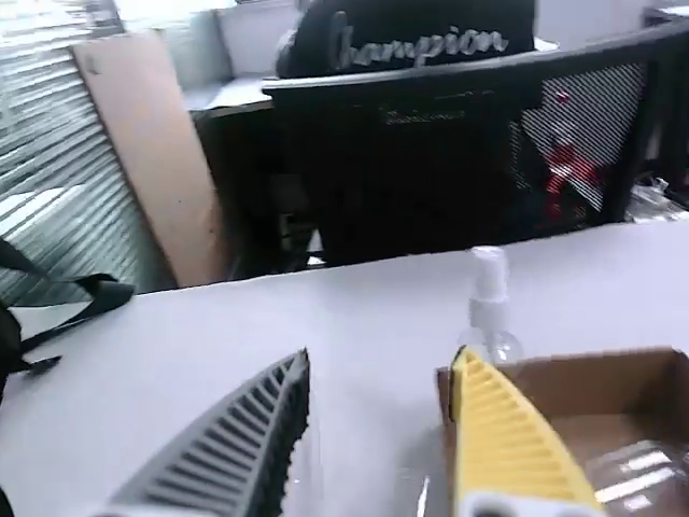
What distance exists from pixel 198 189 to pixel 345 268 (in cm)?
89.3

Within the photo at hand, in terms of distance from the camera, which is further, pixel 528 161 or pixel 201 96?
pixel 201 96

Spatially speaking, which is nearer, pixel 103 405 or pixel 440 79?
pixel 103 405

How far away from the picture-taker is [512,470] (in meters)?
0.089

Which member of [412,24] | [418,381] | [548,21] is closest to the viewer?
[418,381]

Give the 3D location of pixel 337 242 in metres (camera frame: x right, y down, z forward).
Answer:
(-0.013, -0.024, 0.715)

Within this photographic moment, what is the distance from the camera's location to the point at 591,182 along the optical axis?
2.098 feet

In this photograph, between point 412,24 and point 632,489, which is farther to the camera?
point 412,24

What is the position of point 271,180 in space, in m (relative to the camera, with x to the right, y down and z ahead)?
(-0.291, -0.310, 1.908)

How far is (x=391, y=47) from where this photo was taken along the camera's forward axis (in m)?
0.800

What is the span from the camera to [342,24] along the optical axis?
79.2 centimetres

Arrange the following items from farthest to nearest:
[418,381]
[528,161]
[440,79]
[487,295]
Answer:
[528,161] > [440,79] > [418,381] > [487,295]

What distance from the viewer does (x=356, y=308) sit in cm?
47.9

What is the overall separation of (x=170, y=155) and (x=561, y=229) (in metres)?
0.903

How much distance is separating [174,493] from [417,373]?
0.330 meters

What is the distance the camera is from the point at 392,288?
19.70 inches

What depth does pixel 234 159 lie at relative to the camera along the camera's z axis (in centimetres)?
167.5

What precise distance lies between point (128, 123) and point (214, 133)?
55.7 cm

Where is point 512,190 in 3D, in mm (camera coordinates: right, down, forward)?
(218, -90, 636)

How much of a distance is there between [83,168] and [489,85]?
725 millimetres

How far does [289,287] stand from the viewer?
1.743ft

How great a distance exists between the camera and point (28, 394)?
442 mm

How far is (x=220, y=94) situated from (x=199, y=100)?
206 mm
